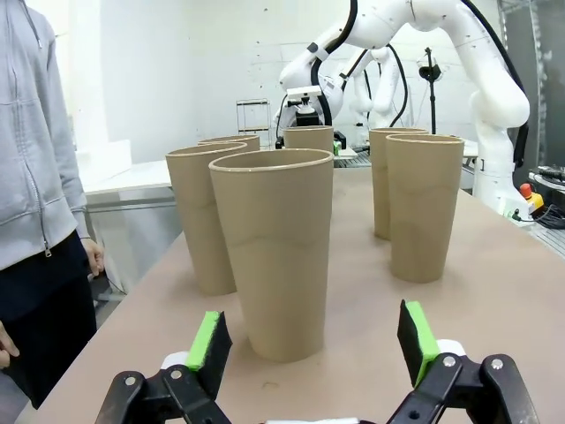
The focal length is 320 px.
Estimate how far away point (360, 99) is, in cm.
252.5
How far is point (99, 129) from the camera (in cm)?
161.6
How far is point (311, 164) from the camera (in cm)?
18.8
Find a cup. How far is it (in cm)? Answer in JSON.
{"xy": [274, 194], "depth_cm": 18.6}
